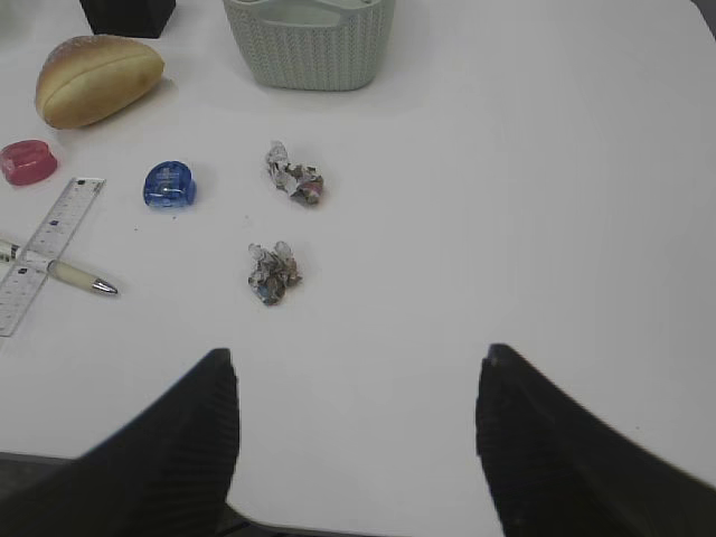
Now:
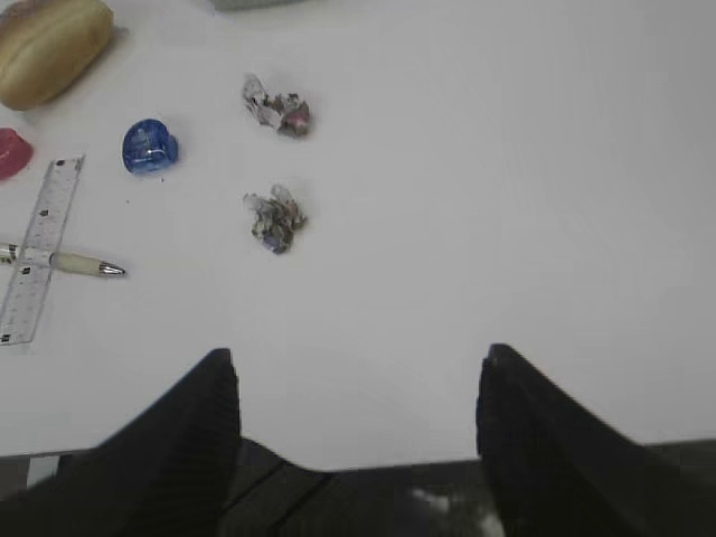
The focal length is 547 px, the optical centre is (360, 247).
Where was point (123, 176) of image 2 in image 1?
[139, 206]
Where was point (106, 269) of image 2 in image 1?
[100, 285]
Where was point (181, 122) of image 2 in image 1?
[204, 170]
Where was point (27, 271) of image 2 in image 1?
[23, 271]
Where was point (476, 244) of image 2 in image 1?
[453, 332]
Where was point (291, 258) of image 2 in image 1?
[280, 312]
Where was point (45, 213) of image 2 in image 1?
[55, 223]
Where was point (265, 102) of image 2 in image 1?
[286, 168]
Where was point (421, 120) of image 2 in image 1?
[421, 213]
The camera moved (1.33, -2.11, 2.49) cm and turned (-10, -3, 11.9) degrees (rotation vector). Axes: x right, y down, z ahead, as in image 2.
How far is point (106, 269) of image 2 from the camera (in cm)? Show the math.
Match in image 1: (100, 285)
Lens distortion: small
Without the rotation = (100, 285) rotated by (10, 3, -11.9) degrees = (139, 239)
Parallax in x = 139 − 106 = 33 px
Pixels from centre = 139 − 360 = -221 px
Depth = (focal length × move right − pixels from centre × move ahead) ÷ parallax = (547 × 1.33 − (-221) × 2.49) ÷ 33 = (727.51 − (-550.29)) ÷ 33 = 1277.8 ÷ 33 = 38.7 cm
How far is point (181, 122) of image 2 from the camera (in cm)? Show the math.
Match in image 1: (204, 170)
Lens distortion: small
Without the rotation = (204, 170) rotated by (10, 3, -11.9) degrees = (207, 104)
Parallax in x = 207 − 181 = 26 px
Pixels from centre = 207 − 360 = -153 px
Depth = (focal length × move right − pixels from centre × move ahead) ÷ parallax = (547 × 1.33 − (-153) × 2.49) ÷ 26 = (727.51 − (-380.97)) ÷ 26 = 1108.48 ÷ 26 = 42.6 cm
